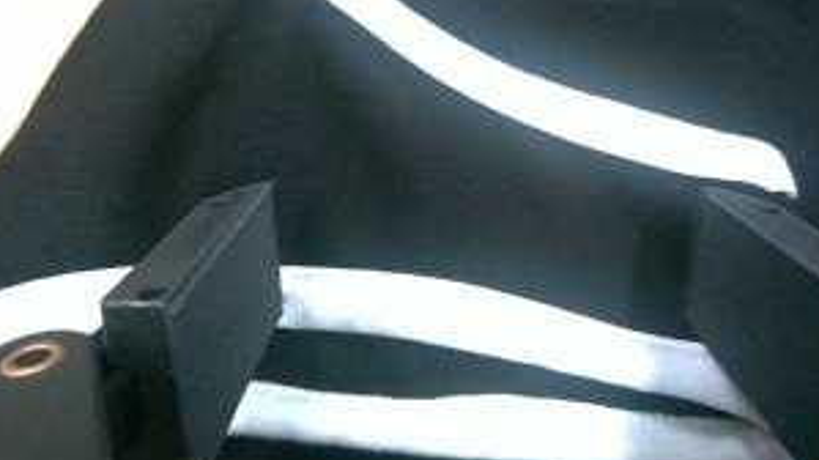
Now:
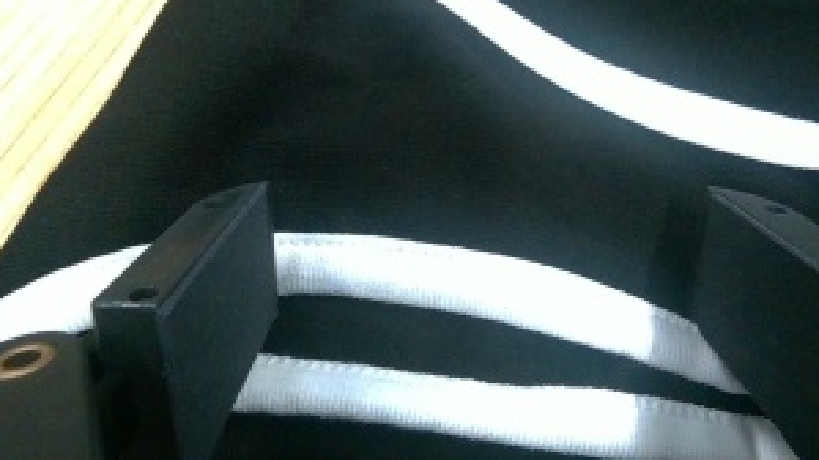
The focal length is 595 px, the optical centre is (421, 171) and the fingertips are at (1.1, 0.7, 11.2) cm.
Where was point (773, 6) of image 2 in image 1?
[677, 14]
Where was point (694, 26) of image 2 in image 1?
[606, 35]
